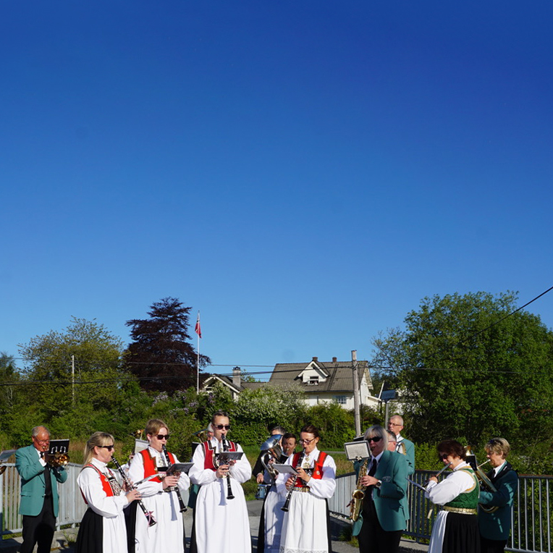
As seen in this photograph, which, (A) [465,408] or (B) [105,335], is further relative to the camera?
(B) [105,335]

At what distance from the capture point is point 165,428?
755 cm

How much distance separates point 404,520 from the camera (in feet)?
24.7

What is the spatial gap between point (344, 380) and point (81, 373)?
2872cm

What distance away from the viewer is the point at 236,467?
769cm

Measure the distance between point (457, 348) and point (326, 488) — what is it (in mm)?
43550

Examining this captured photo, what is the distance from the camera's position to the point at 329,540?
7749mm

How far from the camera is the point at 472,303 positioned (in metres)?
50.8

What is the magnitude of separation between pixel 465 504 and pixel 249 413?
37689 mm

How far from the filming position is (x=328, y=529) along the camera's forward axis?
25.6 feet

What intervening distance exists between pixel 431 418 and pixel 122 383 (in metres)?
22.6

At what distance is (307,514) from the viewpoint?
25.0 ft

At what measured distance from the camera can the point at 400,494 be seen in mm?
7479

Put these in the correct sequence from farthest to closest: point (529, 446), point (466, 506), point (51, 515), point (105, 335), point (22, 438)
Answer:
point (105, 335), point (529, 446), point (22, 438), point (51, 515), point (466, 506)

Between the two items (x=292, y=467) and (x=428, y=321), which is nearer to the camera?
(x=292, y=467)

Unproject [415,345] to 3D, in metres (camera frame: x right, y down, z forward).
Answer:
(9.66, 4.85, 50.41)

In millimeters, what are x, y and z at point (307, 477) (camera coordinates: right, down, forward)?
(325, 2117, 7500)

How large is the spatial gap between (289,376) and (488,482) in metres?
71.2

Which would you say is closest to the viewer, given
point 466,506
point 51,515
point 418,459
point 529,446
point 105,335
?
point 466,506

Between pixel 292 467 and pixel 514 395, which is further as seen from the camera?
pixel 514 395

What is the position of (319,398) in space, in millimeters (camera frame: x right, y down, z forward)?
(4250, 12094, 70950)

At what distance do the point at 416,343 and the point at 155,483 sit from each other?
4504 cm

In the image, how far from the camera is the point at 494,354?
160 ft
